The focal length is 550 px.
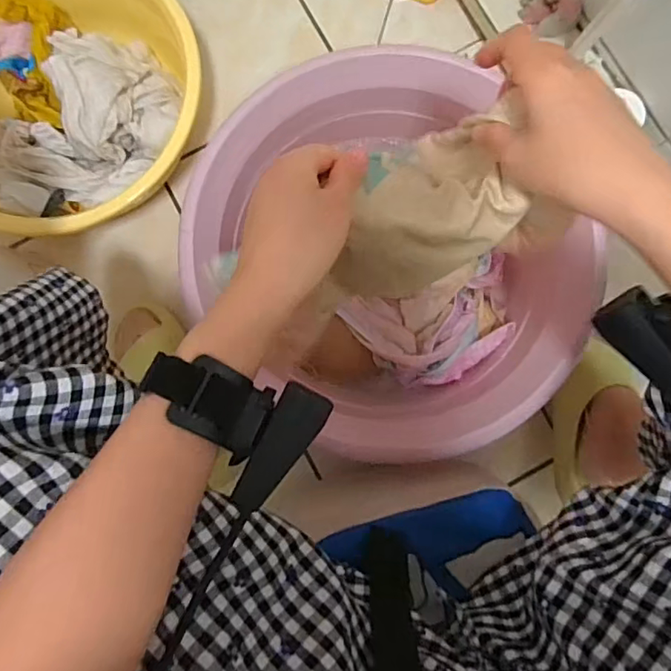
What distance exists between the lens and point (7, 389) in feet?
0.894

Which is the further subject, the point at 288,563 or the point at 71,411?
the point at 288,563

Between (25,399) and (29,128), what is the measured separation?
49.9 centimetres

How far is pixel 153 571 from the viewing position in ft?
0.847

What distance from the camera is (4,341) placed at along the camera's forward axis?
40.1 centimetres

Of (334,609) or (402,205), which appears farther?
(334,609)

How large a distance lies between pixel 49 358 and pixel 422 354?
40.6 centimetres

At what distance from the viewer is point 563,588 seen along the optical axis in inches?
15.72

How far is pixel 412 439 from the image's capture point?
637mm

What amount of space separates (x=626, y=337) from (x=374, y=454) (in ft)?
1.228

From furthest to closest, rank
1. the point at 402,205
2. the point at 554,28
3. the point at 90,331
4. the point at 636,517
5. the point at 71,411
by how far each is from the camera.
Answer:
the point at 554,28 > the point at 90,331 > the point at 636,517 > the point at 402,205 > the point at 71,411

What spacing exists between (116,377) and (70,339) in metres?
0.189

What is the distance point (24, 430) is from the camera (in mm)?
295

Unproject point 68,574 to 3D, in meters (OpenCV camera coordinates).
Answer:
(-0.109, 0.096, 0.232)

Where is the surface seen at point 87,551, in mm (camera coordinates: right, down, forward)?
(-103, 88, 237)

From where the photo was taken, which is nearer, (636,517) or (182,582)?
(182,582)

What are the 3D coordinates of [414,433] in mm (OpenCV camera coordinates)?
(88, 107, 639)

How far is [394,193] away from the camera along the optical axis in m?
0.350

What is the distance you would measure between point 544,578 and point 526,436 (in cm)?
35.8

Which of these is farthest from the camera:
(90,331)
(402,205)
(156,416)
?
(90,331)

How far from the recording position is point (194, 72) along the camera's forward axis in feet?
2.070

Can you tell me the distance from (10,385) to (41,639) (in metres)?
0.116

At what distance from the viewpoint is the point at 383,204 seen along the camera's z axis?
350 mm
